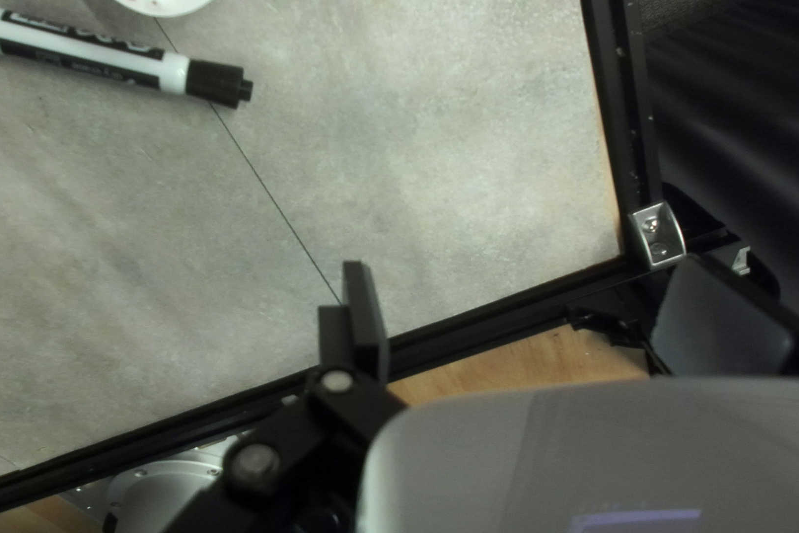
Query: Work out how far the metal bracket near <661, 248> is from the camera's viewpoint. Measure in cm. Format: JSON
Result: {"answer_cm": 28.4}
